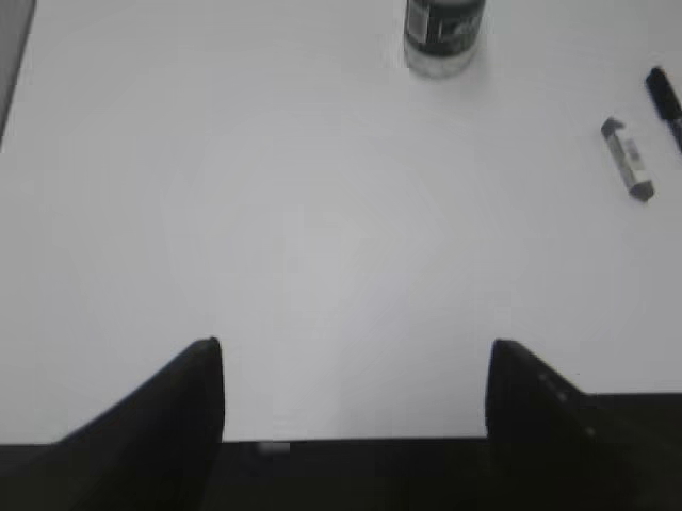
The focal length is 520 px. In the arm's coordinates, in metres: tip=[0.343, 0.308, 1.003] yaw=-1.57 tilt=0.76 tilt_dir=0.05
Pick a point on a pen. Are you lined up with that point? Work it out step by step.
Pen: at (666, 101)
Spot straight below the gripper: (361, 431)
Offset right in the image ≈ 0.234 m
Offset up in the image ≈ 0.241 m
Image right, in the arm's axes = (cos(yaw), sin(yaw)) = (cos(-1.57), sin(-1.57)) = (0.001, -1.000)
Image up, in the arm's axes = (-sin(yaw), cos(yaw)) = (1.000, 0.001)
Move = offset right × image right + offset up × image up = 0.234 × (0.001, -1.000) + 0.241 × (1.000, 0.001) = (0.241, -0.234) m
Goal = tip + move = (0.343, 0.308) + (0.241, -0.234) = (0.584, 0.074) m
Length of the move = √(0.241² + (-0.234)²) = 0.336 m
Lined up (within 0.02 m)? 0.336 ≥ 0.02, so no
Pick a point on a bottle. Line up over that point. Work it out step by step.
Bottle: at (441, 27)
Spot straight below the gripper: (361, 431)
Offset right in the image ≈ 0.059 m
Offset up in the image ≈ 0.273 m
Image right, in the arm's axes = (cos(yaw), sin(yaw)) = (cos(-1.57), sin(-1.57)) = (0.001, -1.000)
Image up, in the arm's axes = (-sin(yaw), cos(yaw)) = (1.000, 0.001)
Move = offset right × image right + offset up × image up = 0.059 × (0.001, -1.000) + 0.273 × (1.000, 0.001) = (0.273, -0.059) m
Goal = tip + move = (0.343, 0.308) + (0.273, -0.059) = (0.616, 0.249) m
Length of the move = √(0.273² + (-0.059)²) = 0.279 m
Lined up before moving (within 0.02 m)? 0.279 ≥ 0.02, so no
